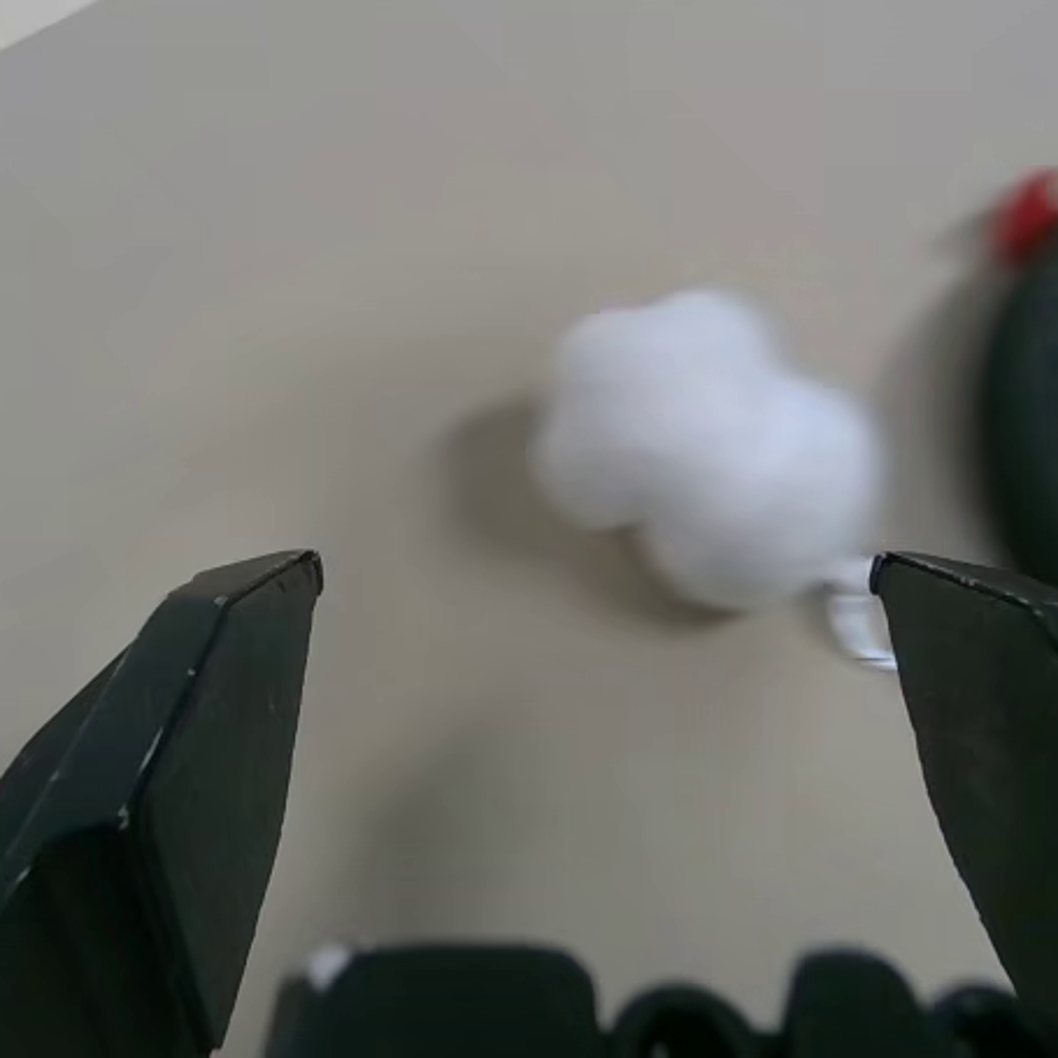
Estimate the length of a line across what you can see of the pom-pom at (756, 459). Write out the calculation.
Physical size ≈ 4.7 cm
Endpoints: (668, 586), (813, 378)
Apparent size = √((813 - 668)² + (586 - 378)²) = 254 px
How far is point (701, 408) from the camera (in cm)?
15.5
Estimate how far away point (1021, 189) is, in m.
0.207
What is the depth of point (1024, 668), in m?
0.075
